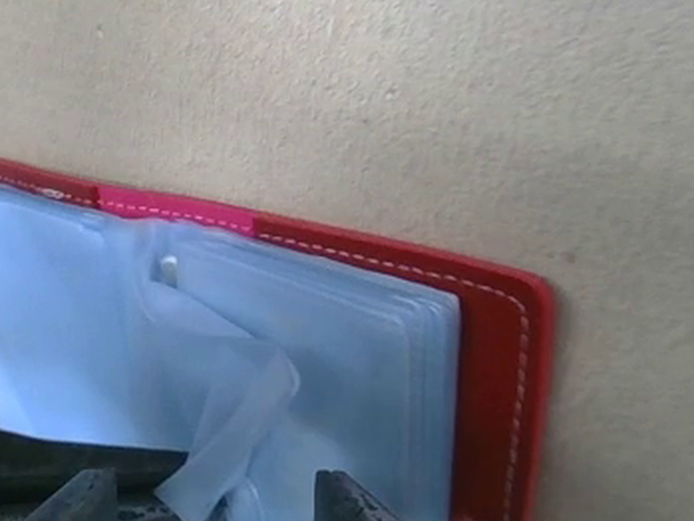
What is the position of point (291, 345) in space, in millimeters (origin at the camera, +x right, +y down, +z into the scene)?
(-11, 16, 159)

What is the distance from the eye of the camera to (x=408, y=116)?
0.141 meters

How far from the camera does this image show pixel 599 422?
0.448ft

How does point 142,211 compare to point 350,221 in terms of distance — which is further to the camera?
point 142,211

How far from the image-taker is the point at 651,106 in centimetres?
12.0

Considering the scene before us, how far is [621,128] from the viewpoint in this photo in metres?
0.122

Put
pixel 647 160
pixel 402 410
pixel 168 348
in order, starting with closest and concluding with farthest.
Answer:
pixel 647 160 → pixel 402 410 → pixel 168 348

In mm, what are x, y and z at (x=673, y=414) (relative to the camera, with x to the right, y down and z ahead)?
(46, 22, 129)

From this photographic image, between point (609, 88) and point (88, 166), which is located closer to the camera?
point (609, 88)

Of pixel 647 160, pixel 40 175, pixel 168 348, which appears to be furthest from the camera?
pixel 40 175

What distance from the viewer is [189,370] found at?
17.7 centimetres

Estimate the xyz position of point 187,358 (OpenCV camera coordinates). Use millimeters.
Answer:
(-33, 20, 176)

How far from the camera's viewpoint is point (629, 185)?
0.124m

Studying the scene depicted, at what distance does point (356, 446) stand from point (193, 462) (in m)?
0.036

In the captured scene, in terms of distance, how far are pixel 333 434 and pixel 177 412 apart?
4.3 centimetres

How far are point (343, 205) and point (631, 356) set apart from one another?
0.173 feet

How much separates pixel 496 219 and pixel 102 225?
89mm

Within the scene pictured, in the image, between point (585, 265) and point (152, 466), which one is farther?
point (152, 466)

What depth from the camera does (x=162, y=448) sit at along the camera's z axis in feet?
0.621

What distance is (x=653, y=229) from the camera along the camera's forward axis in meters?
0.124

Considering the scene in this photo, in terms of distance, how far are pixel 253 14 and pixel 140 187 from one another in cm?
4.9

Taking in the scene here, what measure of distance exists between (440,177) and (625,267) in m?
0.031

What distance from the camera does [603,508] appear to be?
0.460ft
